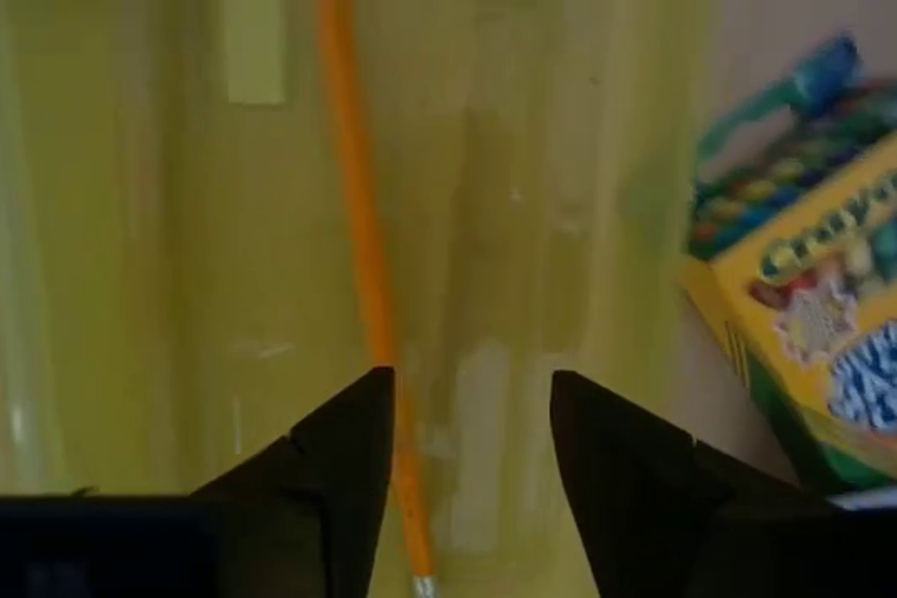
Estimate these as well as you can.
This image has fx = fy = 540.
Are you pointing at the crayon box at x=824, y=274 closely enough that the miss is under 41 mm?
no
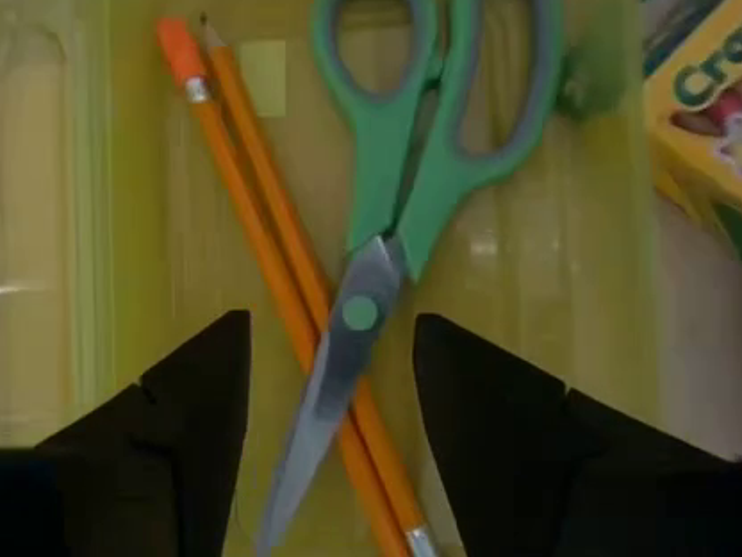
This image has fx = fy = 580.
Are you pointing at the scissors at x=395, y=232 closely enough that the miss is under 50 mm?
yes
